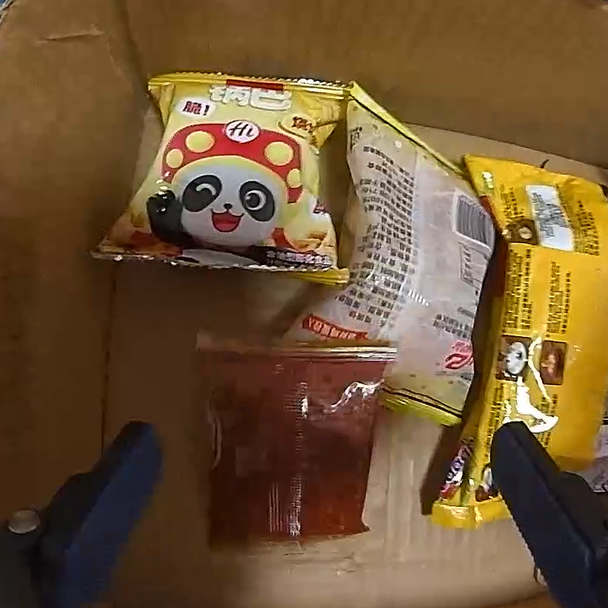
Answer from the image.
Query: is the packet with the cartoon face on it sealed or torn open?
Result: it looks sealed.
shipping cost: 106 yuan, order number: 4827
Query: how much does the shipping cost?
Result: 106 yuan
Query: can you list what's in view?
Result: a panda snack bag, a white and yellow packet, a dark red packet, a yellow packet, a cardboard box and gripper fingers
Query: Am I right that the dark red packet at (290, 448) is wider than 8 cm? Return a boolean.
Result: False
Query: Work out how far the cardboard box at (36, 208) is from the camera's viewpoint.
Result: ~10.7 cm.
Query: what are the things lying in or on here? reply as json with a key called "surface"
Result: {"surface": "inside of a cardboard box"}
